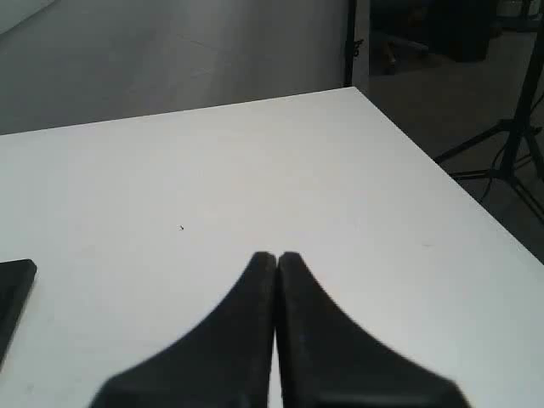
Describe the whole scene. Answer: A mostly bare white tabletop fills the view, with the dark gripper reaching in from the bottom and part of a black object at the left edge. Behind the table is a grey panel, and a black stand with spread legs is on the dark floor to the right.
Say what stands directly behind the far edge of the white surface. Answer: A plain grey panel stands behind the far edge of the white surface.
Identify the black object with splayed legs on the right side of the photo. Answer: It is a black stand with tripod-style legs, standing on the floor.
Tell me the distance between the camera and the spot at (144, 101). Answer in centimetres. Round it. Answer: ~103cm
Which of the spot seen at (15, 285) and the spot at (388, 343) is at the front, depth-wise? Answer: the spot at (388, 343)
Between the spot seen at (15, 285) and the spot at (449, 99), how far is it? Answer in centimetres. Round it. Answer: ~259cm
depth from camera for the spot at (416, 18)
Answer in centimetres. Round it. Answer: ~333cm
